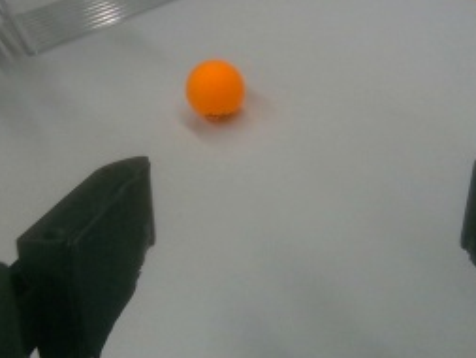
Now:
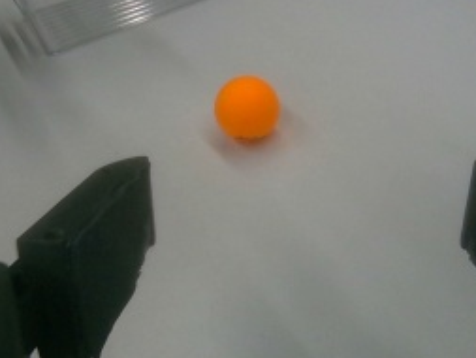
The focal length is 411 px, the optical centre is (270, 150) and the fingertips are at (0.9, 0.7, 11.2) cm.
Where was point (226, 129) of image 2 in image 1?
[197, 108]
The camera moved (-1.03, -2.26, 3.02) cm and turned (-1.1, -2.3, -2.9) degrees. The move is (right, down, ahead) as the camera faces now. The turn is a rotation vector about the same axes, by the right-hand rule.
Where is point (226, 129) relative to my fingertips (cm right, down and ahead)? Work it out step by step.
Match in image 1: (197, 108)
Lens distortion: small
Without the rotation = (197, 108) rotated by (1.1, 2.3, 2.9) degrees = (216, 97)
Parallax in y = 97 - 129 = -32 px
Pixels from centre = 97 - 150 = -53 px
Depth = (focal length * move down - pixels from centre * move ahead) / parallax = (411 * (-2.26) - (-53) * 3.02) / (-32) = (-928.86 - (-160.06)) / (-32) = -768.8 / (-32) = 24.0 cm
Right of the camera = (x - centre x) * depth / focal length = (226 - 270) * 24.0 / 411 = -2.6 cm
Down from the camera = (y - centre y) * depth / focal length = (129 - 150) * 24.0 / 411 = -1.2 cm
Offset = (right, down, depth) - fingertips = (-2.6, -1.2, 24.0) - (0.9, 0.7, 11.2) = (-3.5, -1.9, 12.8) cm
Would closing now pinch that exact spot? no
